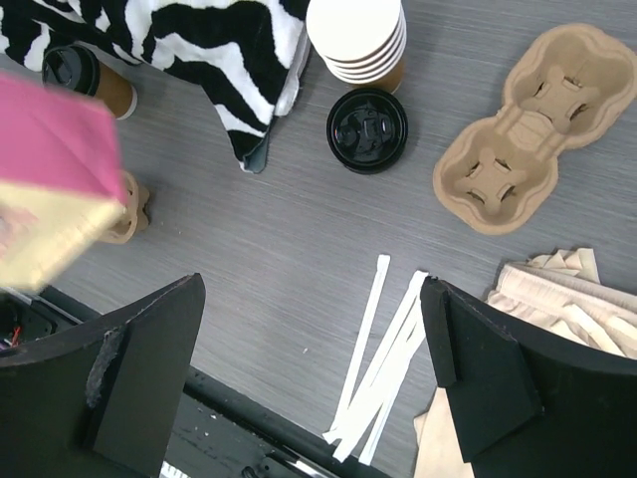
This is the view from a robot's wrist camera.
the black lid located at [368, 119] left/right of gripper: right
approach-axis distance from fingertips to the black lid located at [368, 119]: 30.4cm
